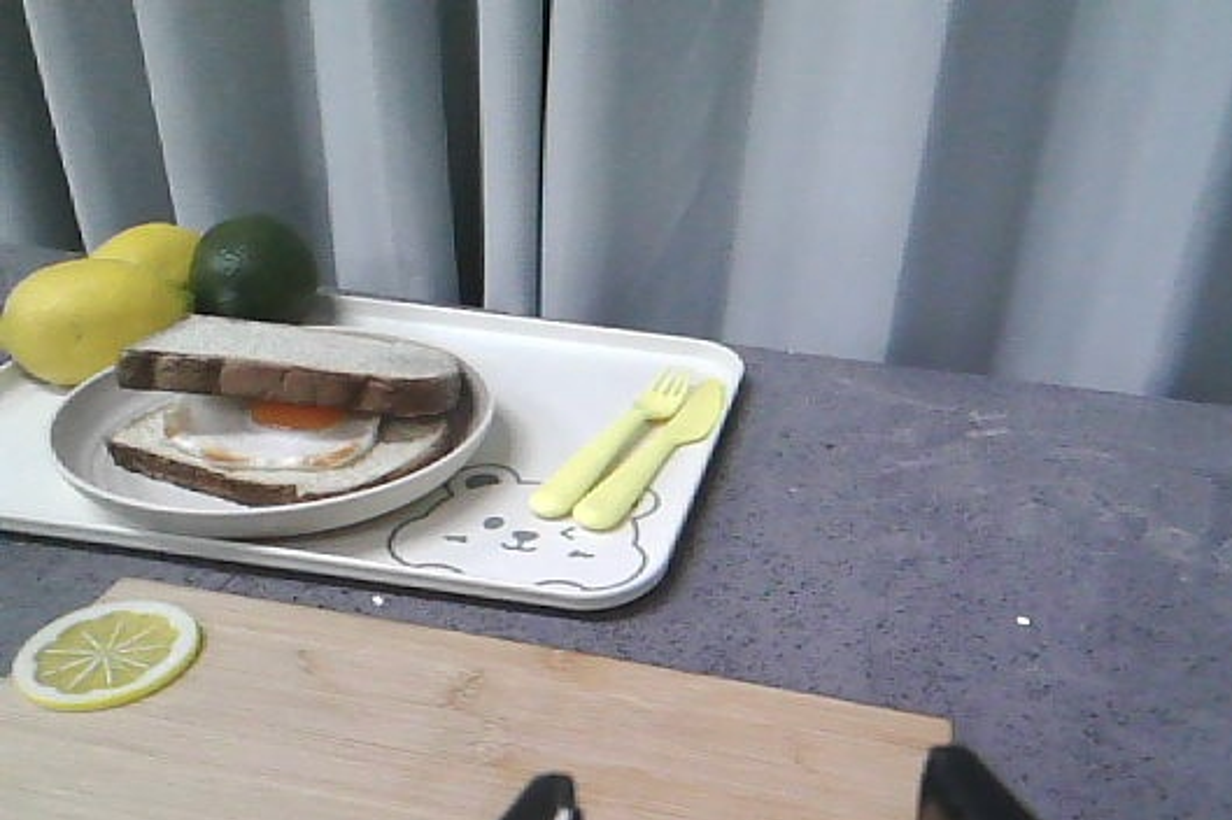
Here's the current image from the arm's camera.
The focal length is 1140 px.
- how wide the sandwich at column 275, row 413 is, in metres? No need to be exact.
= 0.14
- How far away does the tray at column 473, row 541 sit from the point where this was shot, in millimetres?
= 510
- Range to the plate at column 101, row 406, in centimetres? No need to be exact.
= 55
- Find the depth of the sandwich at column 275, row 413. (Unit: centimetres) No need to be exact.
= 53
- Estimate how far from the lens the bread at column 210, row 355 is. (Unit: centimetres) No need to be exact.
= 51
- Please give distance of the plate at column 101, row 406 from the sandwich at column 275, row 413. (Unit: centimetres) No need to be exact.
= 9
